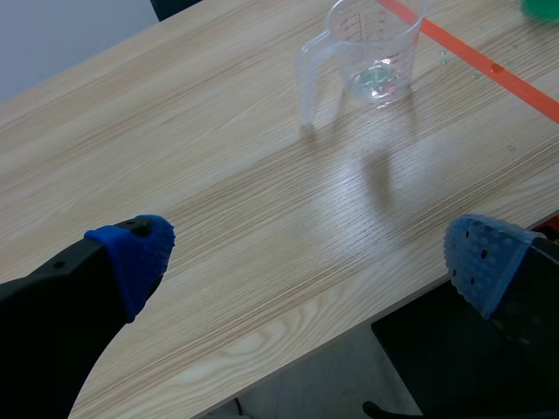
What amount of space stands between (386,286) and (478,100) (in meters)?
0.223

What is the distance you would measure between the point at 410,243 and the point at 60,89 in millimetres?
580

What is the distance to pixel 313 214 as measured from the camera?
1.082 ft

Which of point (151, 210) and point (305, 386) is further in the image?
point (305, 386)

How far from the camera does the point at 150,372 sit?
0.289m

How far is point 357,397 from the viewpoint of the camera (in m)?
0.919

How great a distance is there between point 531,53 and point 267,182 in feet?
1.031

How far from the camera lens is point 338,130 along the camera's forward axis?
37.4 centimetres

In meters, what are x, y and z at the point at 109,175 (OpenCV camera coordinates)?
(-0.213, -0.051, 0.421)

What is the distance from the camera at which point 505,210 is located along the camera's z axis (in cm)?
28.9

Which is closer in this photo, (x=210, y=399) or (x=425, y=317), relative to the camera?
(x=210, y=399)

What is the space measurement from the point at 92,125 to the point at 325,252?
388mm

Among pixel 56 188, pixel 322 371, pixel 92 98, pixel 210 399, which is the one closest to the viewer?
pixel 210 399

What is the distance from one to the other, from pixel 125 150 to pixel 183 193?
124mm

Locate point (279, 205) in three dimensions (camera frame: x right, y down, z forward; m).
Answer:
(-0.002, -0.011, 0.343)

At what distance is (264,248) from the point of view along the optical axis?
323 mm

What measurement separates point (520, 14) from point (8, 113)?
29.00 inches

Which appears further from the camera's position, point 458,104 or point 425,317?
point 425,317

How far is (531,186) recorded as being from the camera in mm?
294

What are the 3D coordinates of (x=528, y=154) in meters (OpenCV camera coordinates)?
(0.225, -0.057, 0.309)

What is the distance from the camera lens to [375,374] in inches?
36.81

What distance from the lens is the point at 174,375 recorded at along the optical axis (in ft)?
0.928

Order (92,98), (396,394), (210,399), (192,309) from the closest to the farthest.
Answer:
(210,399) < (192,309) < (92,98) < (396,394)
